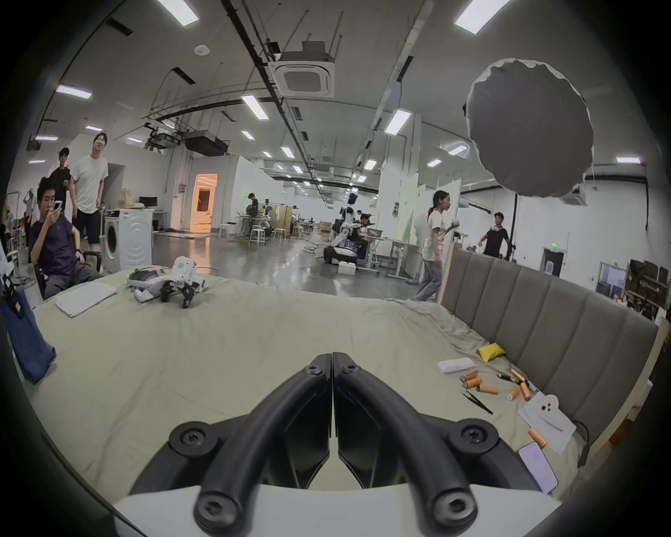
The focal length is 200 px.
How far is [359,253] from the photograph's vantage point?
15.327ft

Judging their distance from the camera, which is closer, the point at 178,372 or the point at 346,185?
the point at 178,372

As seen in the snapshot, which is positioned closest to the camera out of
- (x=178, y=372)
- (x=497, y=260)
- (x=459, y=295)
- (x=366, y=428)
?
(x=366, y=428)

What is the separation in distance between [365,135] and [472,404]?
7513 millimetres

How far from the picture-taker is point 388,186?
5.475m

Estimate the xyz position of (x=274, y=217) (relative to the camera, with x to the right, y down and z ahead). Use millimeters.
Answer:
(-2067, -1734, 6391)

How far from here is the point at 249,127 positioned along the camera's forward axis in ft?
17.677

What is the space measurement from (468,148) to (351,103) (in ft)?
14.155

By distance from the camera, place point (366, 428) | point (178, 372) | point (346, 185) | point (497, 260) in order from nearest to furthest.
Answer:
point (366, 428) < point (178, 372) < point (497, 260) < point (346, 185)

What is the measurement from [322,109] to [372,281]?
5732mm

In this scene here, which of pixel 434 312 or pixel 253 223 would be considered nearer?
pixel 434 312

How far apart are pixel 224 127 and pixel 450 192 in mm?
7242

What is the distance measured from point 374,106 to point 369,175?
2.625 metres

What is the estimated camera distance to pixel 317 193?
685.2 centimetres

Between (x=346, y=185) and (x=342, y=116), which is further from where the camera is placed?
(x=346, y=185)

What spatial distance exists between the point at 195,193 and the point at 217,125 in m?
2.603

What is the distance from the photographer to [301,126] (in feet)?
19.290

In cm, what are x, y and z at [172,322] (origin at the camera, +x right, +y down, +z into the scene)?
(-55.0, 17.8, 50.3)

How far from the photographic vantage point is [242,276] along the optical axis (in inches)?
103.84

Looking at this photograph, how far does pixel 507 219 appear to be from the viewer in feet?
17.497

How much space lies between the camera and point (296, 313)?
2.537ft

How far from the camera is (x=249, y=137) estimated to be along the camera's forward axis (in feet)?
18.860

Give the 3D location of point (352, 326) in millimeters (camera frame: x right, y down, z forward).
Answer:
(63, 216, 732)
